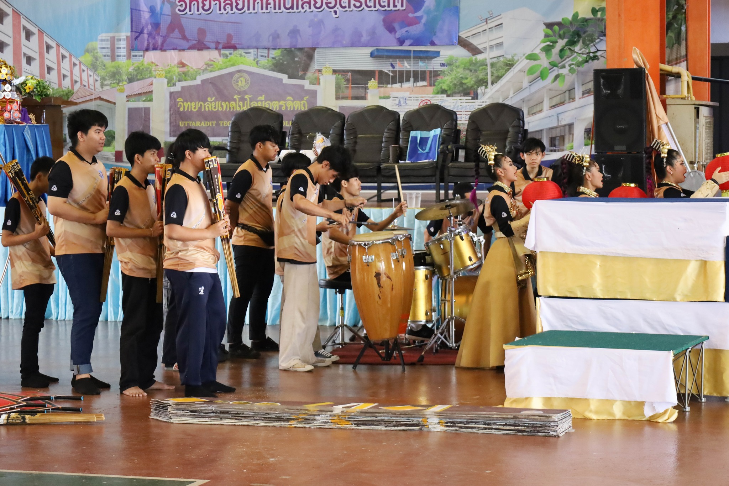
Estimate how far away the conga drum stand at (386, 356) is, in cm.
1080.0
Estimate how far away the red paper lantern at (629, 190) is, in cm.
1075.4
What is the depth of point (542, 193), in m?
9.64
